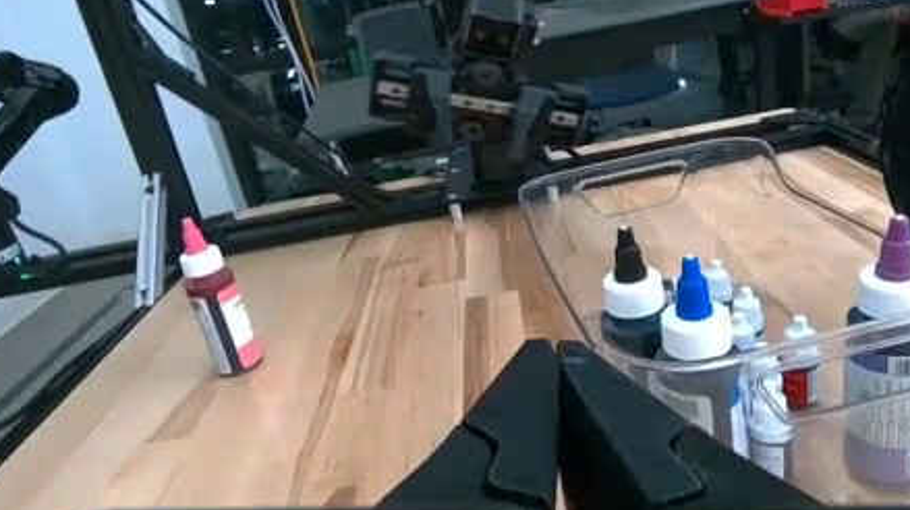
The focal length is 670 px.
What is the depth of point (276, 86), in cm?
346.2
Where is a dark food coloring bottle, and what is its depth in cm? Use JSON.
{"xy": [635, 287], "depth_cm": 30.9}
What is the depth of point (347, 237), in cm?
75.1
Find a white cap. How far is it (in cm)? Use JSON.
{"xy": [695, 341], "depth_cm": 26.6}
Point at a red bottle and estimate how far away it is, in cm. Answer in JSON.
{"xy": [210, 280], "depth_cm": 47.7}
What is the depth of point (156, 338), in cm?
59.2
